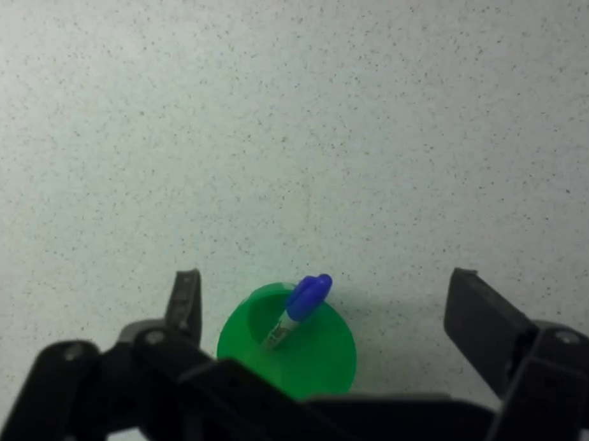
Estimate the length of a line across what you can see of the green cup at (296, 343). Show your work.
True size ~ 7.5 cm
Edge pixels: (235, 310), (354, 374)
Size in the image = sqrt((354 - 235)**2 + (374 - 310)**2) = 135 px
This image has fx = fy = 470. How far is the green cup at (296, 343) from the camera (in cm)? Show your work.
Depth = focal length * true size / size in the image = 470 * 7.5 / 135 = 26.1 cm
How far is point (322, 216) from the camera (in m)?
0.333
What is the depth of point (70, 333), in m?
0.358
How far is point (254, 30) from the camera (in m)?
0.320
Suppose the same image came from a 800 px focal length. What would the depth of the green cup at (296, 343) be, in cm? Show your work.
Depth = focal length * true size / size in the image = 800 * 7.5 / 135 = 44.4 cm
